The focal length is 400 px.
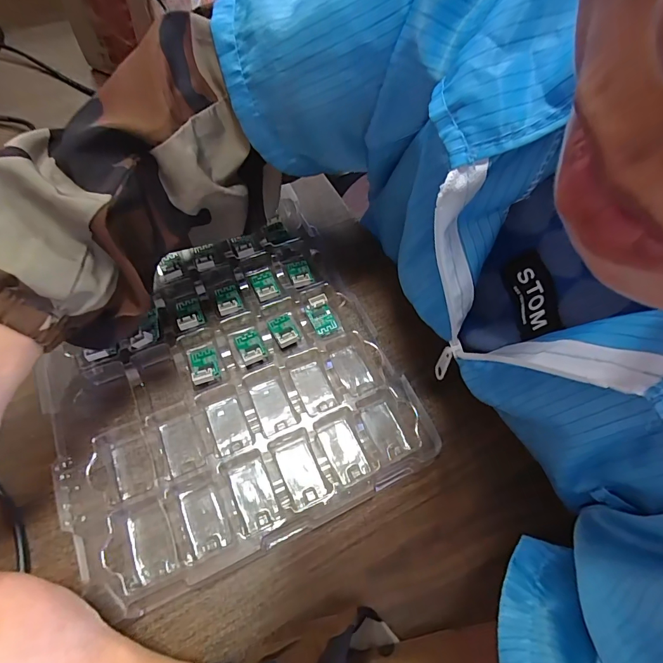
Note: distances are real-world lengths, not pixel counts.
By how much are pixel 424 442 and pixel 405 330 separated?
3.51 inches

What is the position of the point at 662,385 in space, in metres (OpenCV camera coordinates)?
(0.106, 0.017, 0.127)

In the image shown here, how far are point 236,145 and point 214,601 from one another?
10.04 inches

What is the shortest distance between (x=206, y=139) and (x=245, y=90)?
33 millimetres

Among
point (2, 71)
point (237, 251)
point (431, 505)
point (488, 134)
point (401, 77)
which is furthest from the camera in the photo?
point (2, 71)

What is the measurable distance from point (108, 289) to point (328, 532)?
179mm

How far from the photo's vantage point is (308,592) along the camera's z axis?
0.718 feet

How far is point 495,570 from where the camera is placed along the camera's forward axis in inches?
9.00

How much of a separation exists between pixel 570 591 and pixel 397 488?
9.9 cm

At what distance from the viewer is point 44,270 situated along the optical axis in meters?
0.17

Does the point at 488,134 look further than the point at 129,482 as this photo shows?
No

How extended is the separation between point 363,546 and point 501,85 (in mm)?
234

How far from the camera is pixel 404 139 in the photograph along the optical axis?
0.22m

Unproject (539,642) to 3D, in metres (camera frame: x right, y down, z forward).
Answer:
(0.090, 0.134, 0.173)

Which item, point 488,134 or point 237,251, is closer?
point 488,134

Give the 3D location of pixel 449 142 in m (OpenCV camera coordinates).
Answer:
(0.046, -0.074, 0.157)

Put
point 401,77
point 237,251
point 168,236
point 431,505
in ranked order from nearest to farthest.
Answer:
point 401,77 < point 168,236 < point 431,505 < point 237,251

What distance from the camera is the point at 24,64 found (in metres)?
0.41

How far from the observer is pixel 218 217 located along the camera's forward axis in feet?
0.85

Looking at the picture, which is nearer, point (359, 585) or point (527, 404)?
point (527, 404)

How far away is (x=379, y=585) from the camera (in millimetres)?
222

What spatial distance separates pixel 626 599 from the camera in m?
0.16

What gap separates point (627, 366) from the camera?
13.8cm
